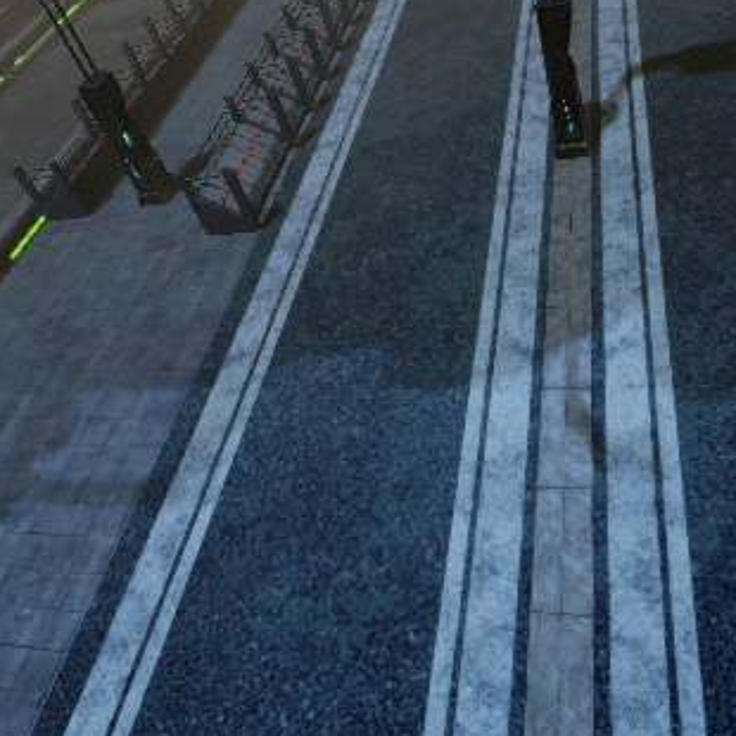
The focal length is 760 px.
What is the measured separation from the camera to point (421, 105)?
13476mm

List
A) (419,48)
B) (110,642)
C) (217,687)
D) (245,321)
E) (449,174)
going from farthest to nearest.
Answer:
(419,48) → (449,174) → (245,321) → (110,642) → (217,687)

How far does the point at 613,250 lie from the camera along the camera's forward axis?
9.82m

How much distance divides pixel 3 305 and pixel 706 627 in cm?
1161

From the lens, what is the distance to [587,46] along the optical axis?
43.1ft

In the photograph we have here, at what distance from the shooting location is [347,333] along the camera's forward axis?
1027 cm

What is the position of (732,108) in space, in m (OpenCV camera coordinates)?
(5.50, -3.96, 10.92)

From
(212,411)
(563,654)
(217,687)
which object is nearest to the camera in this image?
(563,654)

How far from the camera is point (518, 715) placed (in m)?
6.88

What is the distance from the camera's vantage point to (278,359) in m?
10.3

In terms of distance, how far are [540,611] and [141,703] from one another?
3917mm

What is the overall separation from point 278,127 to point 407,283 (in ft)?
16.9

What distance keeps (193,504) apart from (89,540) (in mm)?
1310

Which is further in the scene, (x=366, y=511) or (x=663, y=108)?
(x=663, y=108)

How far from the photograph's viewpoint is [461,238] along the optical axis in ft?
35.5

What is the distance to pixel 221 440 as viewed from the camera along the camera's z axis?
9732 millimetres

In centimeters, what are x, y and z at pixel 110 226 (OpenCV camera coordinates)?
(-476, -269, 1383)

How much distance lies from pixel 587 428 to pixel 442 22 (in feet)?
35.4

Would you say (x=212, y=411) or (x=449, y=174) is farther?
(x=449, y=174)

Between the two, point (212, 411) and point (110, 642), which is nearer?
point (110, 642)

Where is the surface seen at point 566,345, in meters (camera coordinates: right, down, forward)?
(2.35, -0.33, 9.05)

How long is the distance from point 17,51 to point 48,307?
16.2 metres

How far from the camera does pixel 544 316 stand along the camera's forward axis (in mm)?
9473
